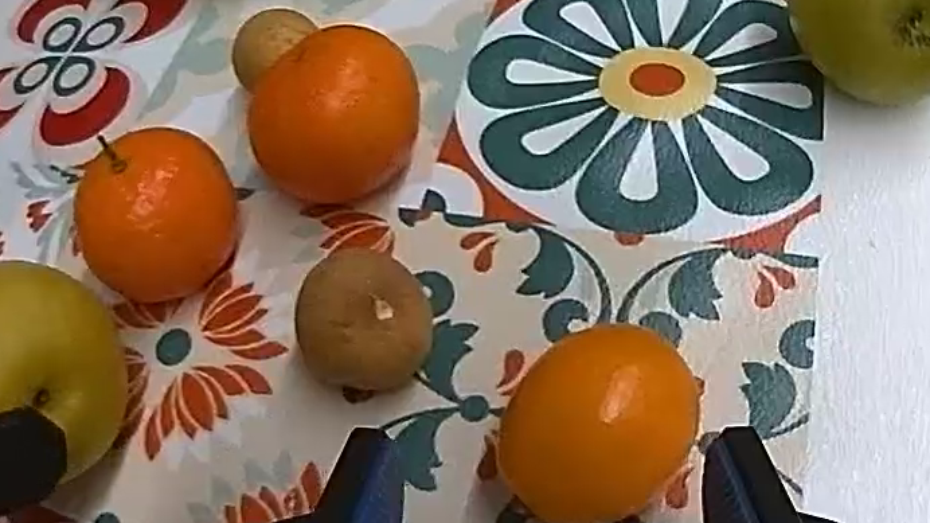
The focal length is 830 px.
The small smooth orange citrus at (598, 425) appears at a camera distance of 13 cm.
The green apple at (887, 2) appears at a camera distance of 17 cm.
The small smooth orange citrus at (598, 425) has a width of 4 cm.
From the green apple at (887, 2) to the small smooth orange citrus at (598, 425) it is 11 cm.
